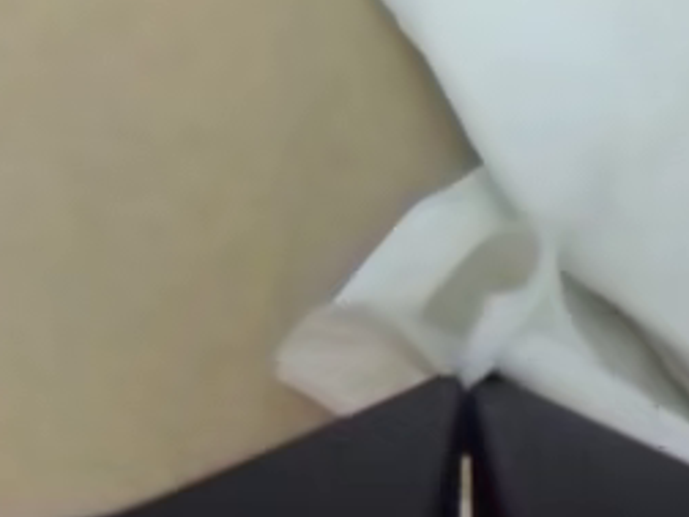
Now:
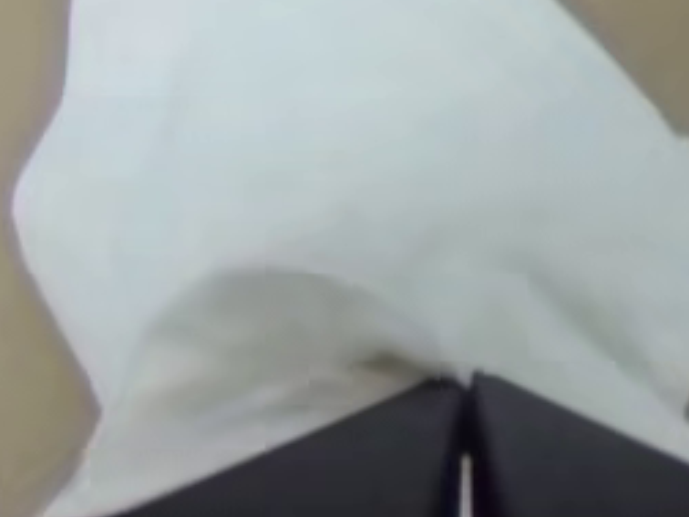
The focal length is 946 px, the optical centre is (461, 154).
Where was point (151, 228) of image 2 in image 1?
out of view
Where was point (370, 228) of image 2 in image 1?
out of view
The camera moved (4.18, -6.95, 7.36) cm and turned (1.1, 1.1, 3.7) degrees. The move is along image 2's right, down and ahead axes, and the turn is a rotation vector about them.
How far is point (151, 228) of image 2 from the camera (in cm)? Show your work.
Match in image 1: out of view, so can't triangulate
Depth ≈ 19.4 cm
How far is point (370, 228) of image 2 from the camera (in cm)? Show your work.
Match in image 1: out of view, so can't triangulate
Depth ≈ 19.8 cm
